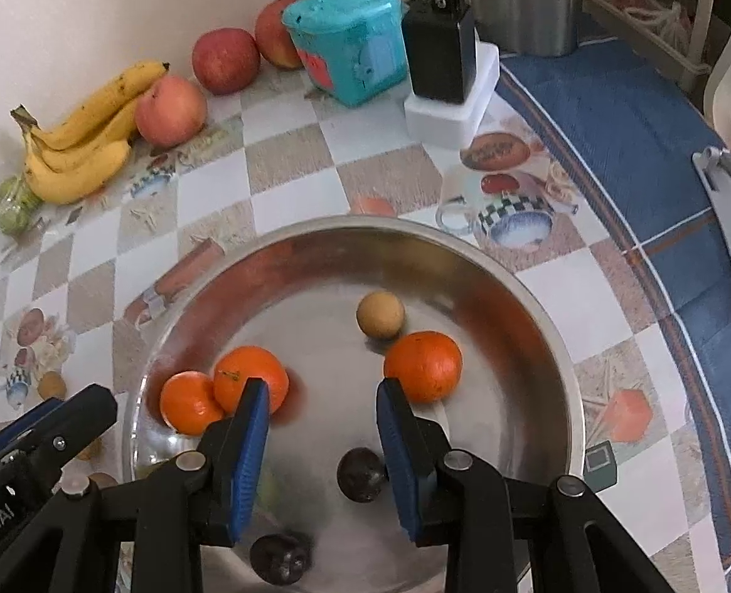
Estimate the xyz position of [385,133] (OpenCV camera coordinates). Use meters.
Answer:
(0.018, -0.124, 0.276)

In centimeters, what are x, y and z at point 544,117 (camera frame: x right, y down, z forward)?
(14.6, -13.9, 25.8)

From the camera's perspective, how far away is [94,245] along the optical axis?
29.0 cm

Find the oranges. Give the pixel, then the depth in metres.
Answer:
(264, 367), 0.185 metres

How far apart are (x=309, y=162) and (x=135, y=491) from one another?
256 mm

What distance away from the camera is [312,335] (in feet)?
0.713

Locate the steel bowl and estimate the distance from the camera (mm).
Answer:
(566, 379), 152 mm

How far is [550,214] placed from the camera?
223mm

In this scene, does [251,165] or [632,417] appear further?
[251,165]

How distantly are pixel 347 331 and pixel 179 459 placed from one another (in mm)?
147

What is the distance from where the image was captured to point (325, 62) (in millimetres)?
262

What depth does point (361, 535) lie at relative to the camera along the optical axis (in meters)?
0.168

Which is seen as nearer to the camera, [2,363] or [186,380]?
[186,380]

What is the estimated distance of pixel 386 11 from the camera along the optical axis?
23.2cm

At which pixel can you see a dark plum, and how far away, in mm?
(361, 473), 160 mm

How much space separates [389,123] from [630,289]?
0.211 meters

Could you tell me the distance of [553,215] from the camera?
22.2 cm

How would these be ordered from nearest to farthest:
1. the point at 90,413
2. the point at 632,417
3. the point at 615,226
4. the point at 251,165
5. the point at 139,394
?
the point at 90,413, the point at 632,417, the point at 139,394, the point at 615,226, the point at 251,165

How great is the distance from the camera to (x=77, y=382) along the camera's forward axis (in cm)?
23.5

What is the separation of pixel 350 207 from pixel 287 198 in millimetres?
48
